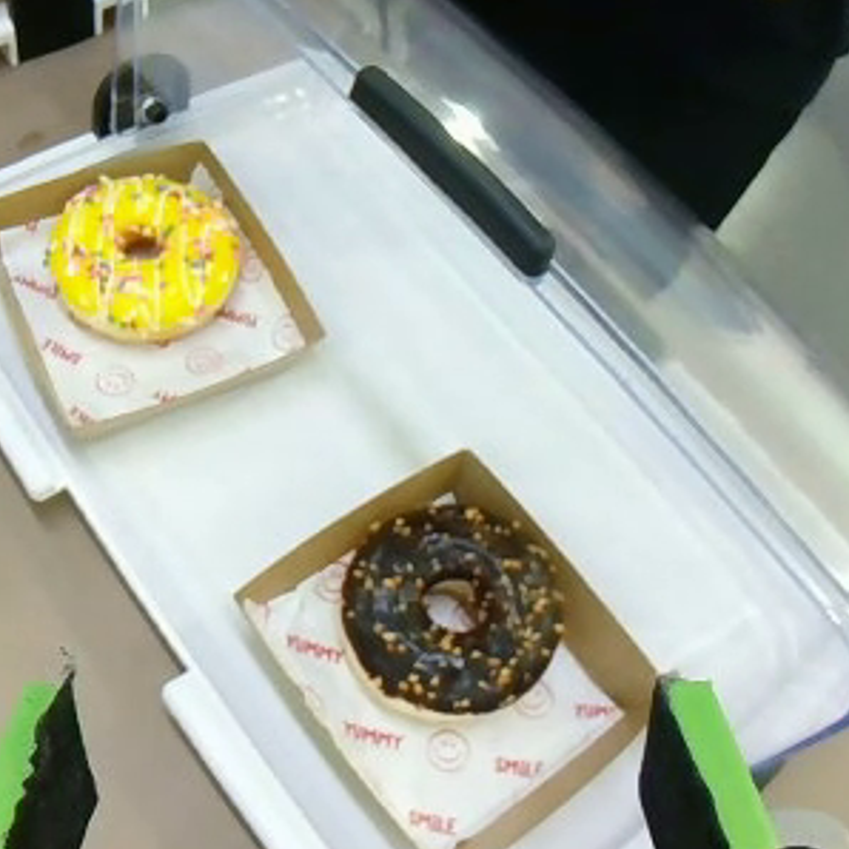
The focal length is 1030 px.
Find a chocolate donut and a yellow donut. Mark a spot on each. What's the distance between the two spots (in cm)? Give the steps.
Chocolate donut: pixel (460, 551), depth: about 42.5 cm
Yellow donut: pixel (143, 246), depth: about 50.1 cm
Gap across the image: about 20.3 cm
Depth gap = 50.1 - 42.5 = 7.6 cm
Total distance = sqrt(gap across the image^2 + depth gap^2) = sqrt(20.3^2 + 7.6^2) = 21.7 cm
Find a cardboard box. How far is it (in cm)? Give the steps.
Location: (180, 160)
Edges: (16, 329), (268, 236)
Size in pixels = sqrt((268 - 16)^2 + (329 - 236)^2) = 269 px
Real size: about 13.4 cm
Depth = focal length * real size / size in pixels = 1030 * 13.4 / 269 = 51.3 cm
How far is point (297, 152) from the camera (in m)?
0.57
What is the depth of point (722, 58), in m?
0.63
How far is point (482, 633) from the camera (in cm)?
41.5
